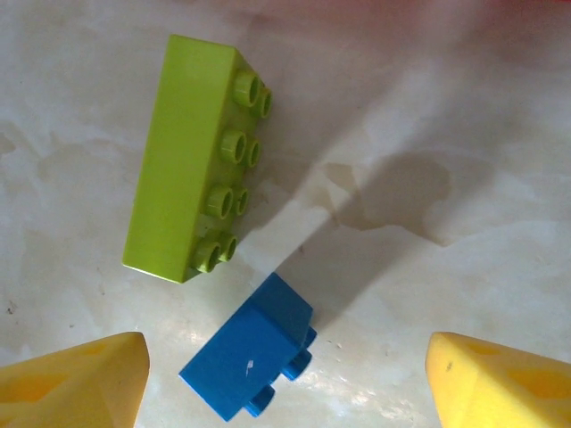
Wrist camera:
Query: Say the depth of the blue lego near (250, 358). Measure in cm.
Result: 9.3 cm
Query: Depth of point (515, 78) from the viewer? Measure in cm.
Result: 10.5 cm
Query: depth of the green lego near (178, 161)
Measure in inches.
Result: 3.6 in
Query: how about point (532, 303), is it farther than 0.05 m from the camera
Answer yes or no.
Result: Yes
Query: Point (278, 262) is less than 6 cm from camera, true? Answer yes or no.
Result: No
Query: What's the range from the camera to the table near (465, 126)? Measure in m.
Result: 0.108 m
